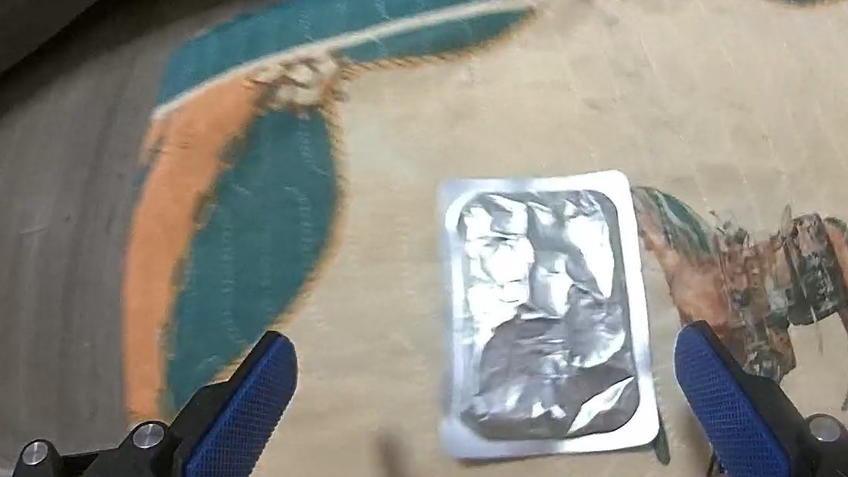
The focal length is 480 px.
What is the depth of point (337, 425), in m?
0.145
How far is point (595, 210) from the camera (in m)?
0.164
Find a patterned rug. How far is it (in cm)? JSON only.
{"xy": [785, 93], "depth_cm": 17.9}
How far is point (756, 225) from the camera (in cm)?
16.0
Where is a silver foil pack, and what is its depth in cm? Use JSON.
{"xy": [549, 332], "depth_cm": 14.3}
